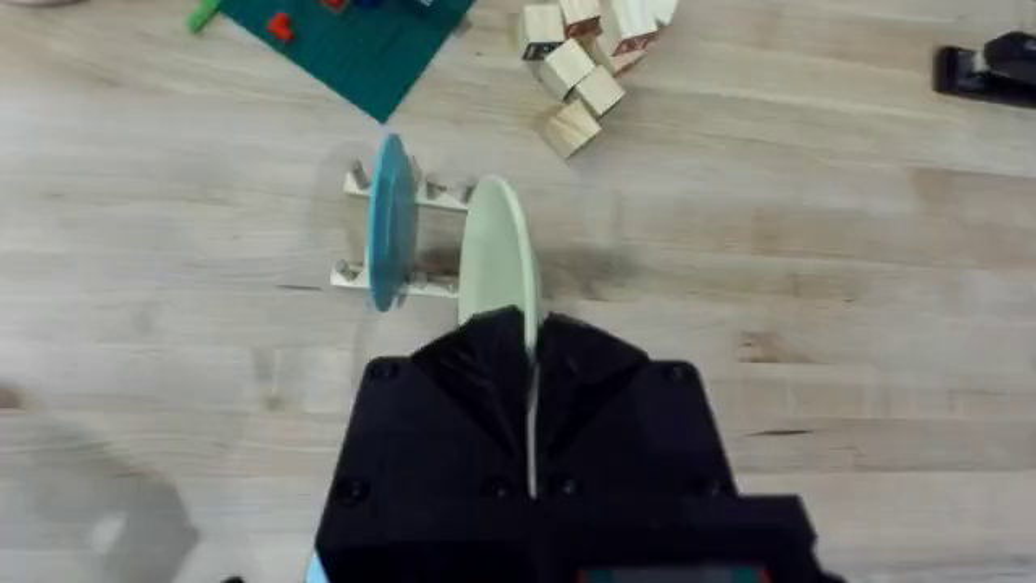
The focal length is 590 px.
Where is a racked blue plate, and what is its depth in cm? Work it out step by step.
Location: (389, 219)
Edges: (385, 310), (398, 136)
Span in the image = √((398 − 385)² + (310 − 136)²) = 174 px
True span ≈ 10.8 cm
Distance from the camera = focal length × true span / span in the image = 590 × 10.8 / 174 = 36.6 cm
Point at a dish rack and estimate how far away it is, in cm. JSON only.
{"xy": [434, 290], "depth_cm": 43.8}
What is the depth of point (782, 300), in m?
0.51
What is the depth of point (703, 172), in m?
0.50
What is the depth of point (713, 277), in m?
0.50
